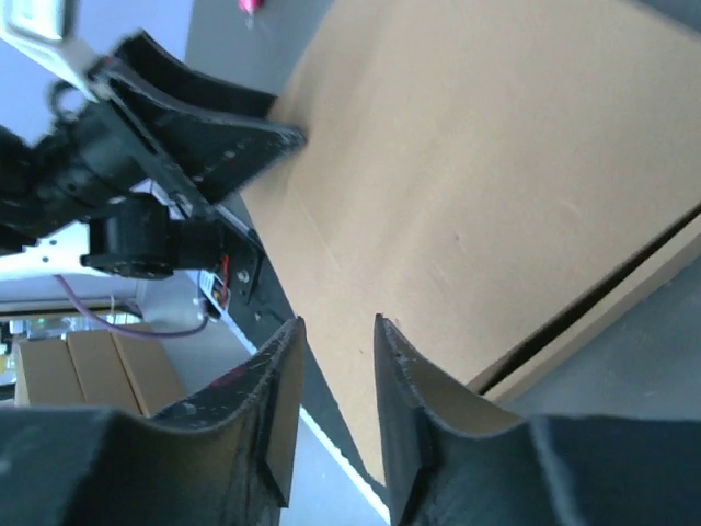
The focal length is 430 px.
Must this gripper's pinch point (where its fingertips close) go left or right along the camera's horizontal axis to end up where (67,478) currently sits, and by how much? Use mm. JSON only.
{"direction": "left", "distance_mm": 16}

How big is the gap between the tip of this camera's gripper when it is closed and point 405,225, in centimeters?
10.5

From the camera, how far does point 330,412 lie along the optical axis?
38.8 centimetres

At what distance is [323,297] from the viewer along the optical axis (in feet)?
0.94

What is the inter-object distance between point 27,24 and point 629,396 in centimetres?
37.1

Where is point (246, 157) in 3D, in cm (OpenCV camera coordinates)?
(-6.8, -7.2, 28.3)

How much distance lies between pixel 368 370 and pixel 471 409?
186mm

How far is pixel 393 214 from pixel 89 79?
0.615 feet

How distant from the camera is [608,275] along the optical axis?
0.17m

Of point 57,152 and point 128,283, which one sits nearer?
point 57,152

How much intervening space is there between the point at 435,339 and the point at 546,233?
0.08 metres

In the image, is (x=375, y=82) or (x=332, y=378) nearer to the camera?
(x=375, y=82)

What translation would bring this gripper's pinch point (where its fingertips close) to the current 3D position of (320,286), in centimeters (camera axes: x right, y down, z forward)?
(-1.6, -0.7, 14.0)

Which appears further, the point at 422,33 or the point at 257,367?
the point at 422,33

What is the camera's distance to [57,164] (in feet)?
0.91

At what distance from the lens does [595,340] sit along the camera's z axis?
232 millimetres

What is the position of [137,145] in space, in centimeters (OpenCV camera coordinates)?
(-13.0, -7.4, 26.0)

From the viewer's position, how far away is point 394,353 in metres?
0.11

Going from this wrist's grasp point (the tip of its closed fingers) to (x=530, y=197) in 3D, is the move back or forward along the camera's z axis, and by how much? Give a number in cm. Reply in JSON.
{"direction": "forward", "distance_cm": 3.9}

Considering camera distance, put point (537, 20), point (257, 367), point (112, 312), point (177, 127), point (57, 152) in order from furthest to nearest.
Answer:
point (112, 312)
point (57, 152)
point (177, 127)
point (537, 20)
point (257, 367)

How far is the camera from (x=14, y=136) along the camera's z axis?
0.27 meters

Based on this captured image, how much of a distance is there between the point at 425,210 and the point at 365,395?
115mm

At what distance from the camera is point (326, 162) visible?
0.28 meters

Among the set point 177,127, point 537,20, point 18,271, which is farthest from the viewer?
point 18,271

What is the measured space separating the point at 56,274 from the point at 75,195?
23.5 cm

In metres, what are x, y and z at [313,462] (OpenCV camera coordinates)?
(-0.036, 0.193, 0.420)

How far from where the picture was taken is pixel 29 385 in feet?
1.85
